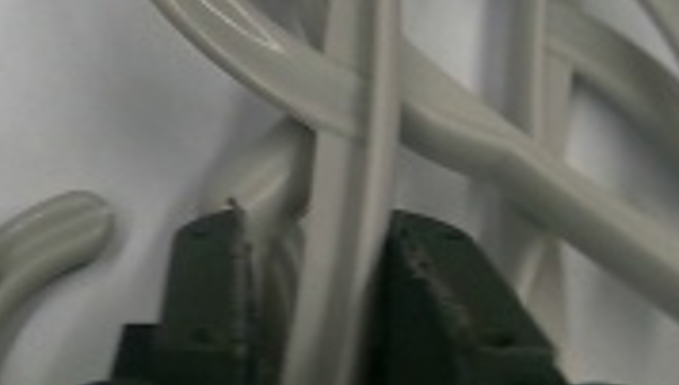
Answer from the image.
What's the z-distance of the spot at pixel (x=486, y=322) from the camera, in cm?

8.0cm

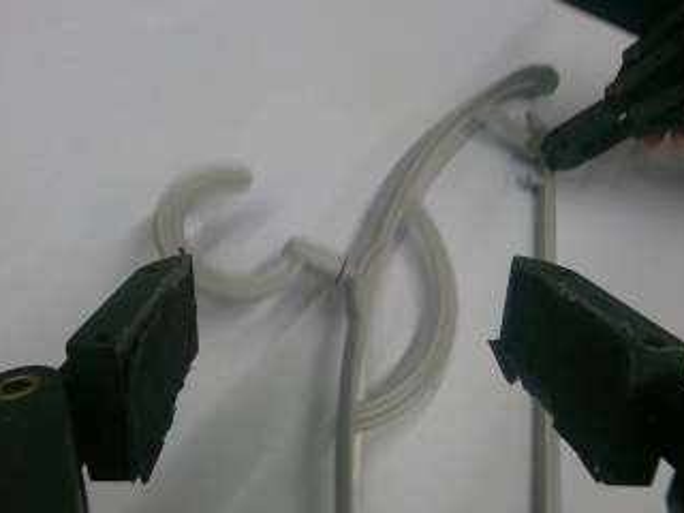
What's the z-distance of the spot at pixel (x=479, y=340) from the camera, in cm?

22.4cm

